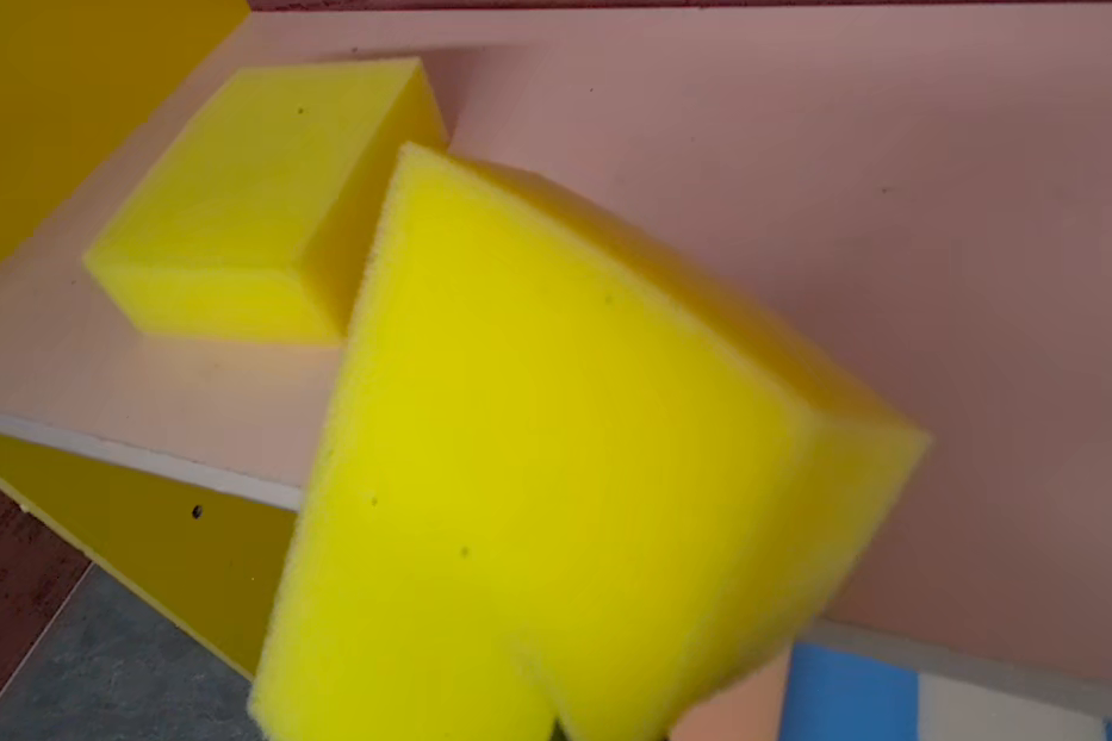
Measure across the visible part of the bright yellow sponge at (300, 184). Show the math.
True span ≈ 9.9 cm
Edges: (182, 335), (399, 60)
Span in pixels = √((399 - 182)² + (335 - 60)²) = 350 px
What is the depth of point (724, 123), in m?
0.247
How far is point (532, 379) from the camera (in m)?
0.088
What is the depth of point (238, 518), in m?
0.390
